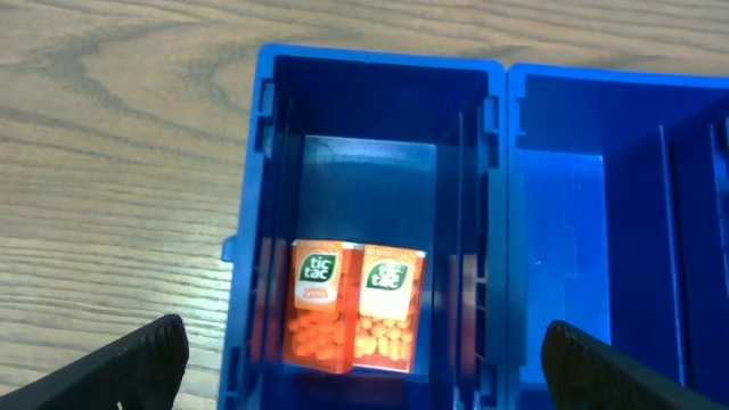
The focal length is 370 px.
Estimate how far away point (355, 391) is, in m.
0.19
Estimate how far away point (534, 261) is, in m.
0.21
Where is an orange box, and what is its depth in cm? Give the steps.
Position in the image: (322, 303)
Opposite edges: (316, 368), (328, 240)
Apparent size = sqrt((328 - 316)^2 + (368 - 240)^2) = 129 px
True size ≈ 6.2 cm
Distance = focal length * true size / apparent size = 370 * 6.2 / 129 = 17.8 cm
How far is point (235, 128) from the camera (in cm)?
23.0
